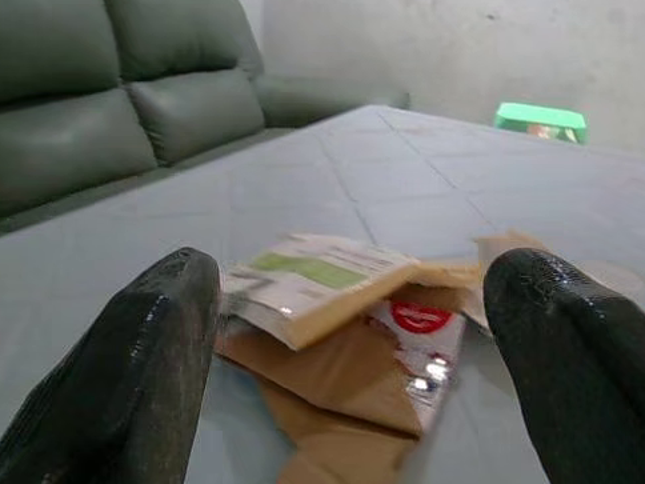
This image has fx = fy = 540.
[request] depth from camera for the spot at pixel 224,463
I need it in cm. No need to be exact.
[reply] 20
[request] In terms of distance to the camera, which is greater: the spot at pixel 351,427 or the spot at pixel 469,275?
[reply] spot at pixel 469,275
[request] Say whether the spot at pixel 41,327 is located less than 62 cm from the camera that shot this. Reply YES or NO.
[reply] YES
[request] What is the distance between the camera and the spot at pixel 304,342 in cm? No need to be exact.
[reply] 24
